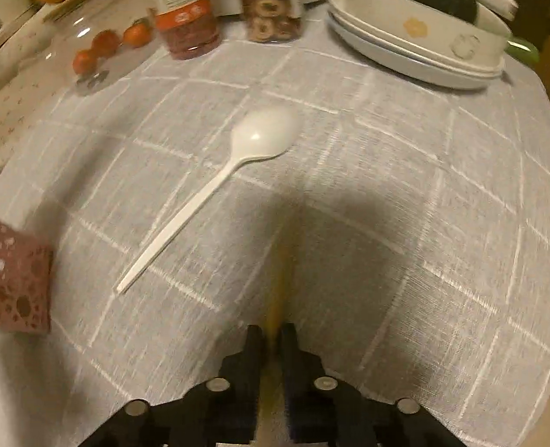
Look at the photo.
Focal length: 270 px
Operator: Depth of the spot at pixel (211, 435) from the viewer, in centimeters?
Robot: It's 5.3 centimeters away.
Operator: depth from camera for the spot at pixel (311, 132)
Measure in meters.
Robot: 0.163 meters, roughly.
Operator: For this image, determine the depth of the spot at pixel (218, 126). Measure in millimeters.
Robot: About 173 millimeters.
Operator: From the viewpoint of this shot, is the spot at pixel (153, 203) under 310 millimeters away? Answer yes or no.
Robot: yes
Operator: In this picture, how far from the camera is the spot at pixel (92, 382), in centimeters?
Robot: The spot at pixel (92, 382) sits about 11.5 centimeters away.
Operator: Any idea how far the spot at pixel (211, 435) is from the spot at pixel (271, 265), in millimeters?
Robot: I get 88 millimeters.
